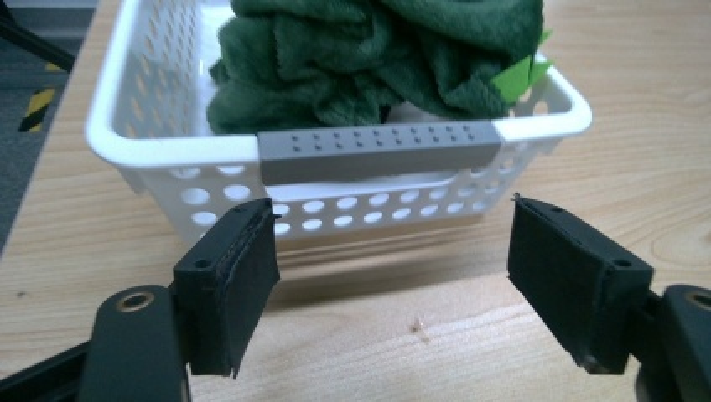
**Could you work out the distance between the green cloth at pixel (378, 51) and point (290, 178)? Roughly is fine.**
Going straight from the green cloth at pixel (378, 51) to point (290, 178) covers 9cm.

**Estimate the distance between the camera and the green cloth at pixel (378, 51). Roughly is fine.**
From where the picture was taken, the green cloth at pixel (378, 51) is about 17cm away.

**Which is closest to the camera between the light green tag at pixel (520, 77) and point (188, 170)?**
Of the two, the light green tag at pixel (520, 77) and point (188, 170), the one nearest the camera is point (188, 170).

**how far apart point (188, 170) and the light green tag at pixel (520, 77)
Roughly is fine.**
The vector from point (188, 170) to the light green tag at pixel (520, 77) has a length of 13cm.

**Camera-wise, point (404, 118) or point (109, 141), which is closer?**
Weighing point (404, 118) against point (109, 141) for camera distance, the nearer is point (109, 141).

